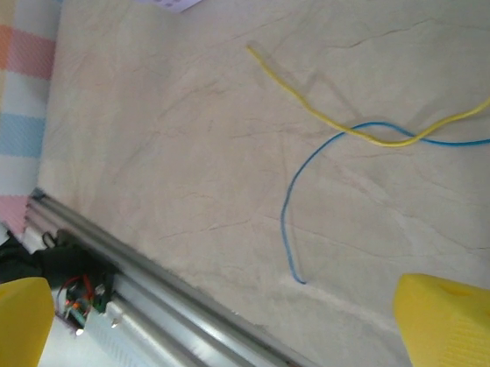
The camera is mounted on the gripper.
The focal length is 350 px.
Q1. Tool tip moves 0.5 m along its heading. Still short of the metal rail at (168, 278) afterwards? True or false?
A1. false

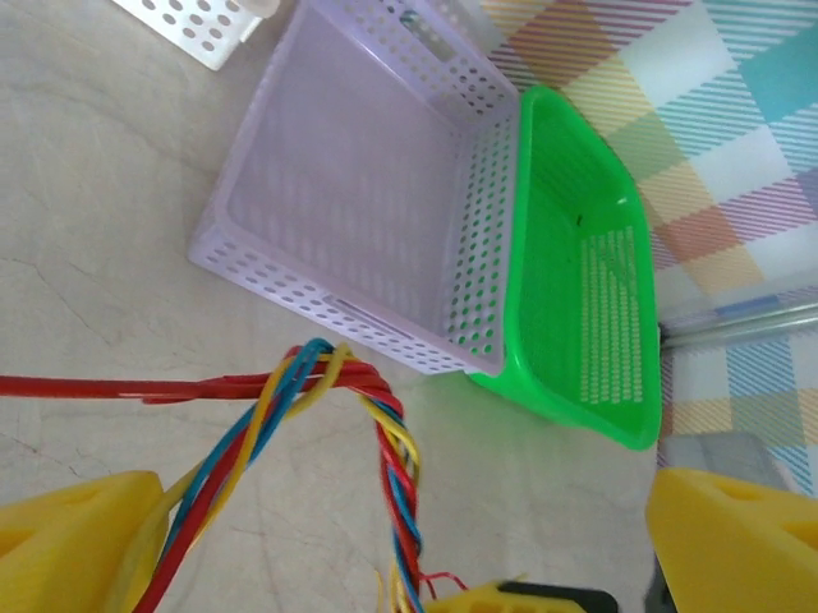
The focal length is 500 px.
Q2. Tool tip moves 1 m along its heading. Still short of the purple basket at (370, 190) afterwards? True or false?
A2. false

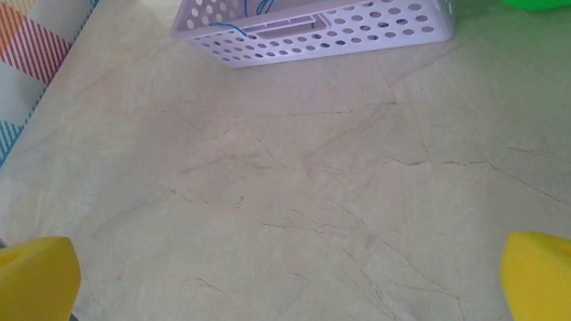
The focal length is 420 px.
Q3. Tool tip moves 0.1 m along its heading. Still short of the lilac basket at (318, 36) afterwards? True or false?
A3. true

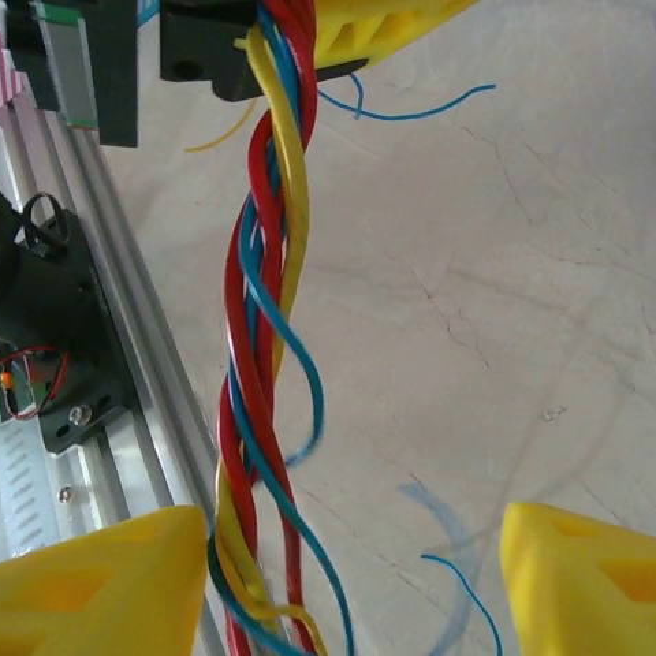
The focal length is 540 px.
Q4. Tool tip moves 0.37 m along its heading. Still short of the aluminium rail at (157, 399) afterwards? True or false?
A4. false

